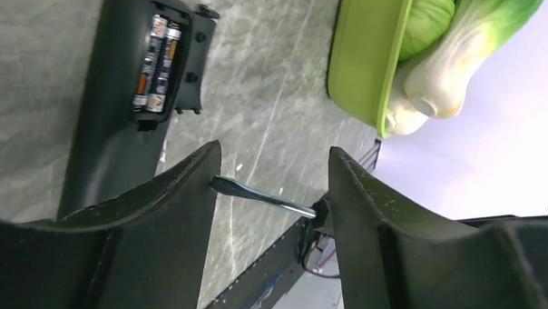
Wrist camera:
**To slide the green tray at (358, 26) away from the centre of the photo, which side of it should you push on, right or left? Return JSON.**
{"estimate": "left"}

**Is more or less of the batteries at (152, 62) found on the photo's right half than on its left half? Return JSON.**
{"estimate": "less"}

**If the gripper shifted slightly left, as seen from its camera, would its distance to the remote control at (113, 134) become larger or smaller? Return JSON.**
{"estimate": "smaller"}

